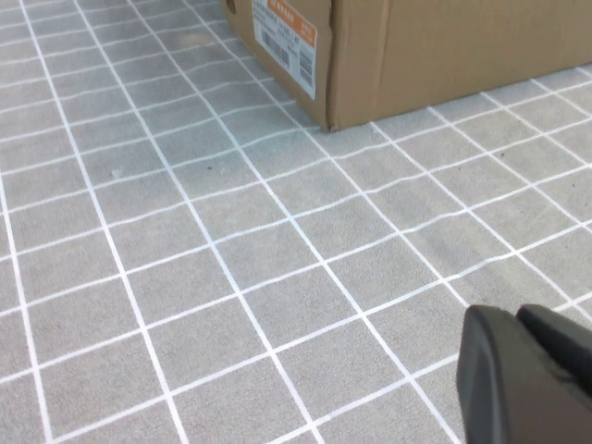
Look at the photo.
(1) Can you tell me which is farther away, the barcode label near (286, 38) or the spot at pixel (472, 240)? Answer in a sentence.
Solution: Seen from the camera, of the barcode label near (286, 38) and the spot at pixel (472, 240) the further one is the barcode label near (286, 38).
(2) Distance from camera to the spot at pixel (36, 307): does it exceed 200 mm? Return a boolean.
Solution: true
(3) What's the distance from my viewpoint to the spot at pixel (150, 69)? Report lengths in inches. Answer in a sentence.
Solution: Along the camera's viewing axis, the spot at pixel (150, 69) is 18.0 in out.
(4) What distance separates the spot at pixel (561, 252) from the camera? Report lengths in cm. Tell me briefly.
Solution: The spot at pixel (561, 252) sits 30.5 cm from the camera.
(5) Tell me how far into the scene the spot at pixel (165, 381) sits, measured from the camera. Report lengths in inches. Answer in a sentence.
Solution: Along the camera's viewing axis, the spot at pixel (165, 381) is 9.9 in out.
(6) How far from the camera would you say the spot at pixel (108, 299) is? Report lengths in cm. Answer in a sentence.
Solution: Looking through the camera, the spot at pixel (108, 299) is about 28.6 cm away.
